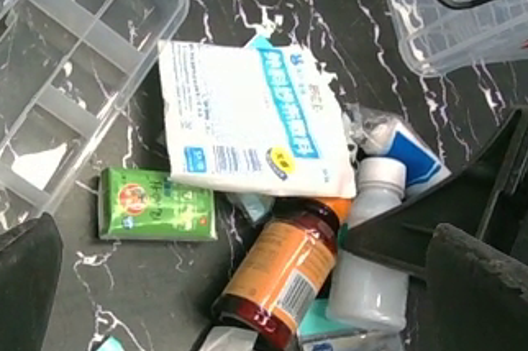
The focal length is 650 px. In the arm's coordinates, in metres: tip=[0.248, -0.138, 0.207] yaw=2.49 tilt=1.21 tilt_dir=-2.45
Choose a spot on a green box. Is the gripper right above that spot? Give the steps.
Green box: pixel (145, 207)
Going straight down, the gripper lands at: (39, 288)
Gap right in the image ≈ 0.043 m
Gap up in the image ≈ 0.041 m
Image right, in the arm's axes = (cos(yaw), sin(yaw)) = (cos(2.49), sin(2.49)) = (-0.795, 0.606)
Image up, in the arm's axes = (-sin(yaw), cos(yaw)) = (-0.606, -0.795)
Move = gap right × image right + gap up × image up = 0.043 × (-0.795, 0.606) + 0.041 × (-0.606, -0.795) = (-0.059, -0.007) m
Goal = tip + move = (0.248, -0.138) + (-0.059, -0.007) = (0.189, -0.145) m
Length of the move = √((-0.059)² + (-0.007)²) = 0.059 m
Lined up (within 0.02 m)? 0.059 ≥ 0.02, so no
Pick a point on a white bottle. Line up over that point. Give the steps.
White bottle: pixel (369, 291)
Going straight down, the gripper lands at: (39, 288)
Gap right in the image ≈ 0.167 m
Gap up in the image ≈ 0.004 m
Image right, in the arm's axes = (cos(yaw), sin(yaw)) = (cos(2.49), sin(2.49)) = (-0.795, 0.606)
Image up, in the arm's axes = (-sin(yaw), cos(yaw)) = (-0.606, -0.795)
Move = gap right × image right + gap up × image up = 0.167 × (-0.795, 0.606) + 0.004 × (-0.606, -0.795) = (-0.135, 0.098) m
Goal = tip + move = (0.248, -0.138) + (-0.135, 0.098) = (0.113, -0.040) m
Length of the move = √((-0.135)² + 0.098²) = 0.167 m
Lined up before the move (within 0.02 m)? 0.167 ≥ 0.02, so no
